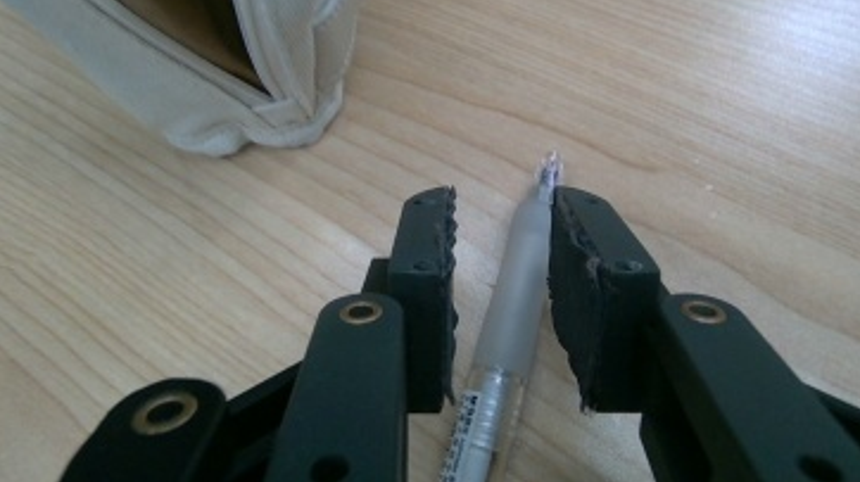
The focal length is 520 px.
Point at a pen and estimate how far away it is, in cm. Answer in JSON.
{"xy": [516, 297], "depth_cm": 10.8}
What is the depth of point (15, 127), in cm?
14.8
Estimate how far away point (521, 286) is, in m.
0.11
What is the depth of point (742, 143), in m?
0.13
